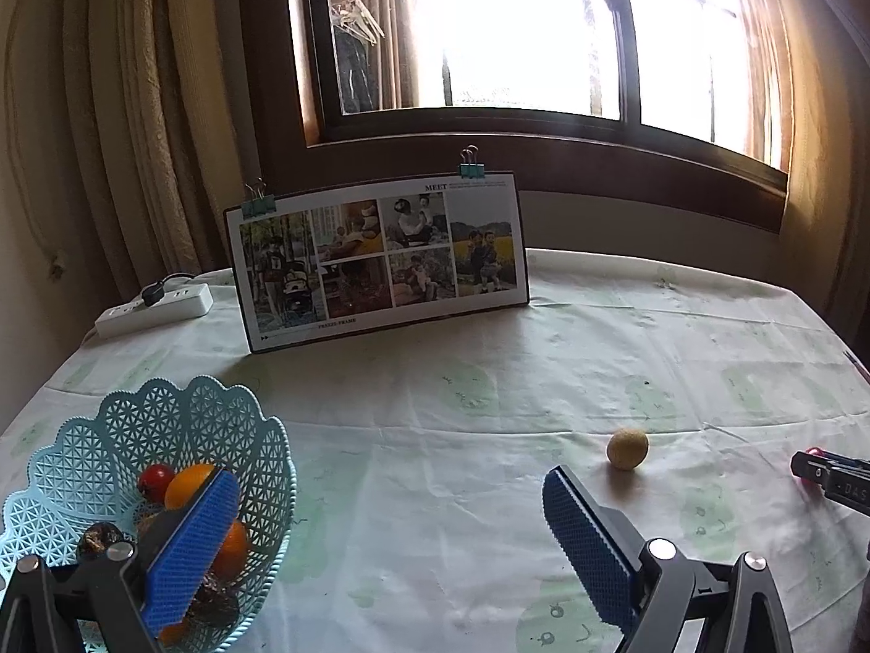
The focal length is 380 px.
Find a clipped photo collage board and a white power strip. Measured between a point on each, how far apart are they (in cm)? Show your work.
Clipped photo collage board: at (338, 261), depth ≈ 34.3 cm
White power strip: at (191, 300), depth ≈ 43.3 cm
Difference across the image ≈ 20.4 cm
Depth difference = 43.3 - 34.3 = 9.0 cm
Distance = √(difference across the image² + depth difference²) = √(20.4² + 9.0²) = 22.3 cm
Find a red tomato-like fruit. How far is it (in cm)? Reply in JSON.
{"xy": [152, 482], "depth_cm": 20.1}
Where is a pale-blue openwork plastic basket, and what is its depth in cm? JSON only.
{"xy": [81, 479], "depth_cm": 19.7}
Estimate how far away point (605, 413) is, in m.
0.245
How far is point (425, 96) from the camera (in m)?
0.779
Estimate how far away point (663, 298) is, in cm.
37.5
